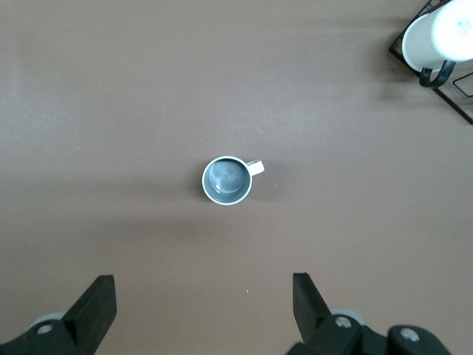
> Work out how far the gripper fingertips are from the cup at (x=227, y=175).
Distance is 16.2 inches.
